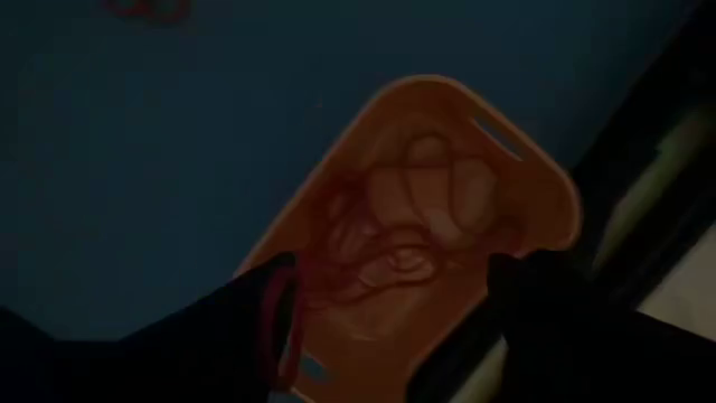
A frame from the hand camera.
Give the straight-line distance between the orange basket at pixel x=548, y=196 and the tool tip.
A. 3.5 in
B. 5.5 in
A

